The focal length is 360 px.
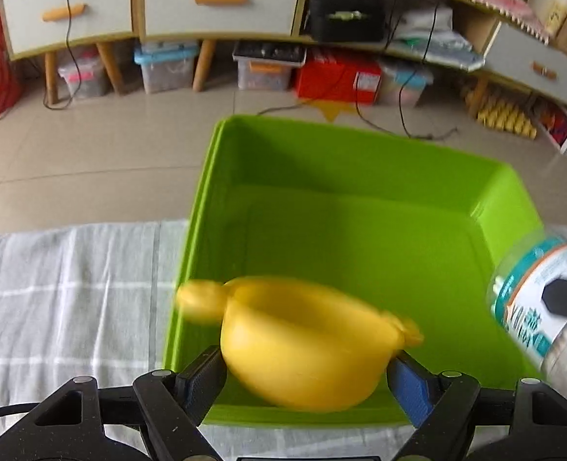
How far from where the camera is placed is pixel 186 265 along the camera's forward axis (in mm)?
173

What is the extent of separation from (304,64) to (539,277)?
881 mm

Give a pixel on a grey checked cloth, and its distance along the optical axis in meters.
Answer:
(42, 295), 0.213 meters

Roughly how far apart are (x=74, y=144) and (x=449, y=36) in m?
1.006

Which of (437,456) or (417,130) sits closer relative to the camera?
(437,456)

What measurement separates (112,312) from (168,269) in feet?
0.159

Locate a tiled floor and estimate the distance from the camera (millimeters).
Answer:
[115,149], 784 millimeters

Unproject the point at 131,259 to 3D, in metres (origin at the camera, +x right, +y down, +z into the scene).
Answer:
(-0.107, 0.018, 0.240)

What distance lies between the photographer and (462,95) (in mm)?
1120

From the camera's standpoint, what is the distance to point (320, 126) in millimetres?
253

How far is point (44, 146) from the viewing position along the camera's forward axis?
770mm

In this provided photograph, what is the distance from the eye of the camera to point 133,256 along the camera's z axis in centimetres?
24.2

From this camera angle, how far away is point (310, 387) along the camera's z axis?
10.9 cm

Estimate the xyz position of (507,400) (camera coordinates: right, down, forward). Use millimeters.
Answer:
(61, 45, 78)

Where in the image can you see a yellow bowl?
(305, 344)

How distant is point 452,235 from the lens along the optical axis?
29.1cm

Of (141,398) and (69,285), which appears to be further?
(69,285)

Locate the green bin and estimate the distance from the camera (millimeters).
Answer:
(359, 178), 285 millimeters

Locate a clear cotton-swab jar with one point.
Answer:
(535, 295)

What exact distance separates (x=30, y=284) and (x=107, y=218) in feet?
1.583

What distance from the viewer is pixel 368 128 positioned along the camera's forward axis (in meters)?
0.919

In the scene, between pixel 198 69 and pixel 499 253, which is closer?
pixel 499 253
